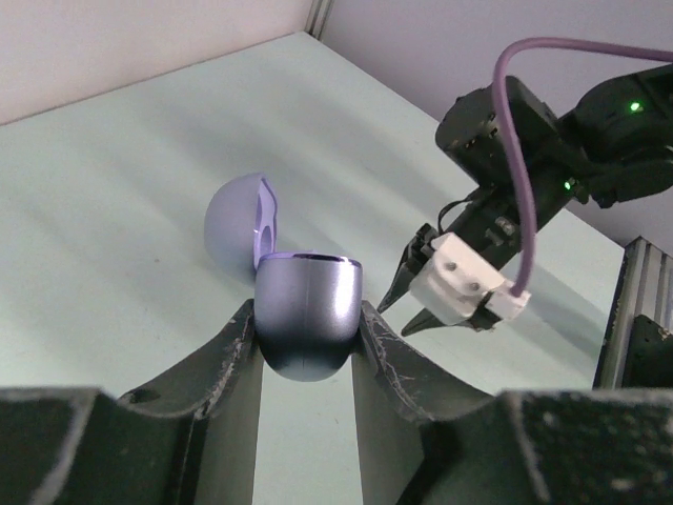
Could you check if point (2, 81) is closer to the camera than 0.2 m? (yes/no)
No.

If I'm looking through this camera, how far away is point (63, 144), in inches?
19.7 in.

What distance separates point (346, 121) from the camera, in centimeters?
73.0 cm.

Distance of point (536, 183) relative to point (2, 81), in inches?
21.3 in.

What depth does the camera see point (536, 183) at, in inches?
13.9 in.

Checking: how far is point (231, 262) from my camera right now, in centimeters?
11.6 cm.

